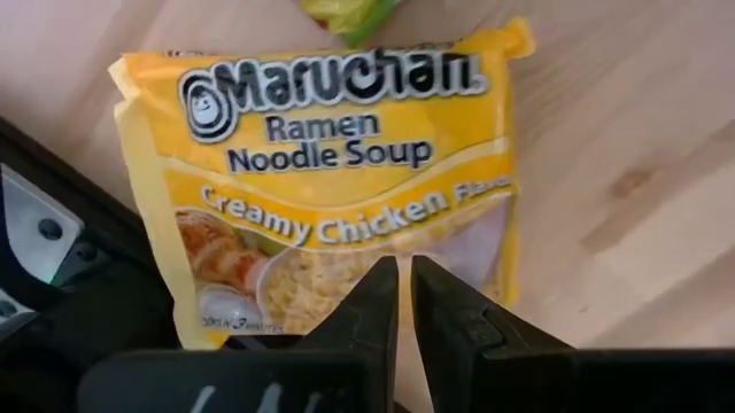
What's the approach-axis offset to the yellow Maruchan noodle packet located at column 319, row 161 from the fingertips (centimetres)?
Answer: Around 2.0 cm to go.
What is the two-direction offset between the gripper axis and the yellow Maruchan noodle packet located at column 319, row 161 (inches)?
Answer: Move the gripper 1.0 in to the left and 1.2 in up.
